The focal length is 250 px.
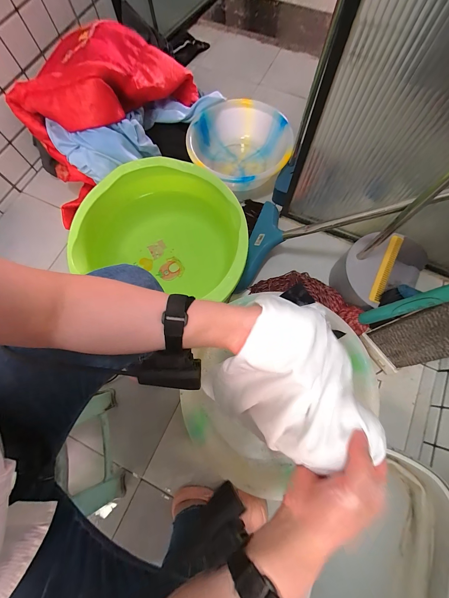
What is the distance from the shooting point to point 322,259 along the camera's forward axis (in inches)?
31.93

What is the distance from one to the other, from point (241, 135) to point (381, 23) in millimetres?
584

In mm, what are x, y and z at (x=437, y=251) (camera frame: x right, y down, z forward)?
(621, -138, 713)

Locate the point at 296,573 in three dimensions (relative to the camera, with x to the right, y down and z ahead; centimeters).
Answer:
(6.0, 22.9, 20.4)

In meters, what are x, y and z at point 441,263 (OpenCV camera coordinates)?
(0.652, -0.106, 0.737)

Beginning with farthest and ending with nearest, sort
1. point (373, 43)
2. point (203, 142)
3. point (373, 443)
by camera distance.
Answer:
point (203, 142), point (373, 43), point (373, 443)

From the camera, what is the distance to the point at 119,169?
2.195 ft

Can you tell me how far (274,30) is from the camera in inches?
46.92

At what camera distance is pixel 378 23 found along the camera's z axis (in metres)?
0.394

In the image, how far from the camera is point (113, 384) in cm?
70.2

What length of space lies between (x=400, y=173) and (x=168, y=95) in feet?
2.377

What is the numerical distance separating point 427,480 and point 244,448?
387 mm

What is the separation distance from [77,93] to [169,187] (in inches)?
11.48

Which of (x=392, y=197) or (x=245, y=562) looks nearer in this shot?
(x=245, y=562)

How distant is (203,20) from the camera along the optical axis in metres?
1.110

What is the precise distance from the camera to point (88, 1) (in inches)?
31.35

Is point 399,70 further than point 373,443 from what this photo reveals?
Yes

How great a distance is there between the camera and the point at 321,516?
0.704 feet

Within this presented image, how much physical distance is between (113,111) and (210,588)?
908mm

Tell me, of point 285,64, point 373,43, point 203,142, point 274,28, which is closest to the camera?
point 373,43

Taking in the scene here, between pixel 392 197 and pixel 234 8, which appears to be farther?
pixel 234 8

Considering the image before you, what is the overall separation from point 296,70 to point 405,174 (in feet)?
2.644

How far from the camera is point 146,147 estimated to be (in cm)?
76.8
